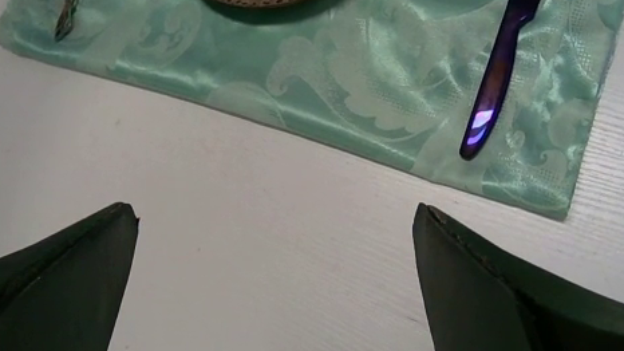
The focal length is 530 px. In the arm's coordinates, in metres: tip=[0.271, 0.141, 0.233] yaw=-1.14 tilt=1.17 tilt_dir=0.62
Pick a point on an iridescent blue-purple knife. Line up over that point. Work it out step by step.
Iridescent blue-purple knife: at (517, 8)
Spot straight below the gripper: (421, 255)
Error right in the image ~ 0.073 m
Error up in the image ~ 0.157 m
Image right, in the arm's axes = (cos(yaw), sin(yaw)) = (cos(-1.14), sin(-1.14)) = (0.418, -0.909)
Image up, in the arm's axes = (-sin(yaw), cos(yaw)) = (0.909, 0.418)
Move = error right * image right + error up * image up = 0.073 * (0.418, -0.909) + 0.157 * (0.909, 0.418) = (0.173, -0.001) m
Goal = tip + move = (0.271, 0.141) + (0.173, -0.001) = (0.444, 0.140) m
Length of the move = sqrt(0.173**2 + (-0.001)**2) = 0.173 m
Lined up before the move (within 0.02 m)? 0.173 >= 0.02, so no
